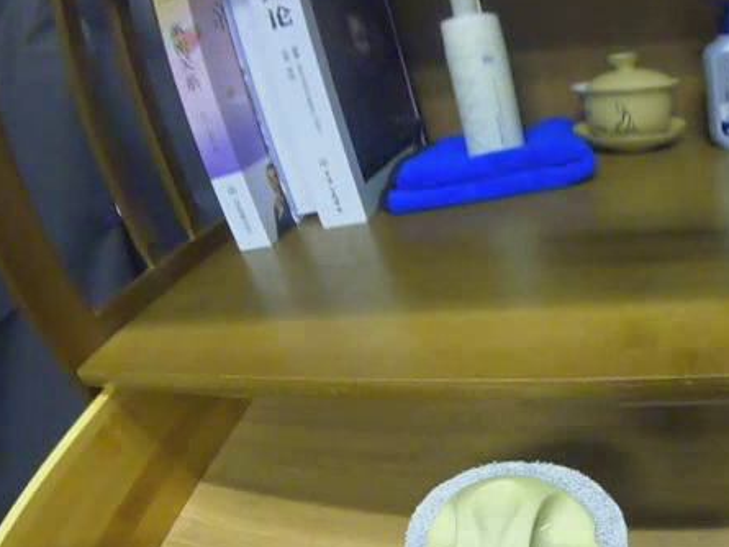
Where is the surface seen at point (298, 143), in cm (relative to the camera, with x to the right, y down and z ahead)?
(-4.5, -9.6, 33.8)

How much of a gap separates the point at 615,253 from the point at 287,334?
0.489 ft

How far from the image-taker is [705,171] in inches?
11.01

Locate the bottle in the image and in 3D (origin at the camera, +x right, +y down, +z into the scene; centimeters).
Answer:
[479,56], at (6.7, -17.3, 33.5)

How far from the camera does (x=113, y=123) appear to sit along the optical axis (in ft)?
1.068

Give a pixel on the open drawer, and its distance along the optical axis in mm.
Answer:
(95, 515), 248 mm

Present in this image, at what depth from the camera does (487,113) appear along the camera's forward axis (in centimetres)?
35.2

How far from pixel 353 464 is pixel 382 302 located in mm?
126

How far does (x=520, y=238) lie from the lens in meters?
0.255

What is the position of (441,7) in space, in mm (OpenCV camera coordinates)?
(48, -269, 414)

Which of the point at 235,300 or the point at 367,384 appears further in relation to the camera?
the point at 235,300

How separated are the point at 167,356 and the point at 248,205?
136mm

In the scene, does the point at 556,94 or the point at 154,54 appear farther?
the point at 556,94

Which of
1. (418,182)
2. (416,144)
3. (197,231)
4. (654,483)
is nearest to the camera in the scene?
(654,483)

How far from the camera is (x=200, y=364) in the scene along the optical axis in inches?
9.43

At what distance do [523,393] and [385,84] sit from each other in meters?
0.317

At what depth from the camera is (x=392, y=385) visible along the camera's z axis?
0.589ft

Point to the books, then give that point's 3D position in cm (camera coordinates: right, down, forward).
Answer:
(292, 72), at (-5.1, -14.3, 31.3)

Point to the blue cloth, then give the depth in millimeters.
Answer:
(489,167), 320 millimeters

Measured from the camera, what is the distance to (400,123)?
16.20 inches

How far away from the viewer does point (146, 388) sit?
251 millimetres
